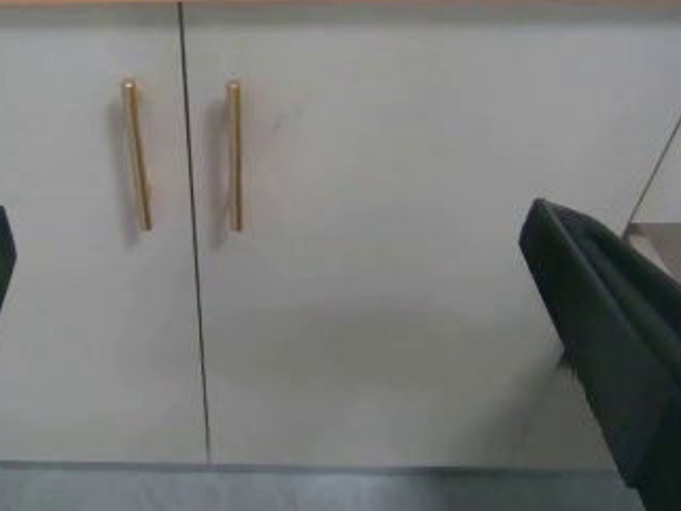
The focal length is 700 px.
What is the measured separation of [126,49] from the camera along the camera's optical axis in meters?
0.52

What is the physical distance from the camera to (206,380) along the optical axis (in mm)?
841

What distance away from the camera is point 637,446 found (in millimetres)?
101

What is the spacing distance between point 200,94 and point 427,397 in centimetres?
52.2

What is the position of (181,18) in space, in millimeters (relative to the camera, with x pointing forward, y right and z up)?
(507, -120, 179)

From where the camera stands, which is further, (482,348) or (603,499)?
(603,499)

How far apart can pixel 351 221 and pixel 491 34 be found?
0.21 m

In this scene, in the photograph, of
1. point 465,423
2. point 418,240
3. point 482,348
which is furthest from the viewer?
point 465,423

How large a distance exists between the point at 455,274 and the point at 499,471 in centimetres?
53.0

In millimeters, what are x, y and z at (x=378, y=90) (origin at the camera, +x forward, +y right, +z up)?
(577, 28, 135)

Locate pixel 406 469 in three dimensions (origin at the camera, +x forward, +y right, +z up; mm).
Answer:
(1137, 100, -343)

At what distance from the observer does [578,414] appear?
36.69 inches

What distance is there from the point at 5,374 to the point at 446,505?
68.9cm

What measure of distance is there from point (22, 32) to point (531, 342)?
63.5 cm

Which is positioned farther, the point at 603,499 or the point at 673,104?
the point at 603,499

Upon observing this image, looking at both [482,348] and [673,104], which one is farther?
[482,348]

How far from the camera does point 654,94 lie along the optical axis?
2.016 ft

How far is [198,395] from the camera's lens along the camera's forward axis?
0.87 m

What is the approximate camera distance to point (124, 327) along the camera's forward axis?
2.481 ft

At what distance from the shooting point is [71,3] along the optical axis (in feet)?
1.56

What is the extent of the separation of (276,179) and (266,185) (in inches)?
0.49

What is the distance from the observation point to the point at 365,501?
3.585ft

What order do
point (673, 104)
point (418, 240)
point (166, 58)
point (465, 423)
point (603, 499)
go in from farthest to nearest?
point (603, 499) → point (465, 423) → point (418, 240) → point (673, 104) → point (166, 58)
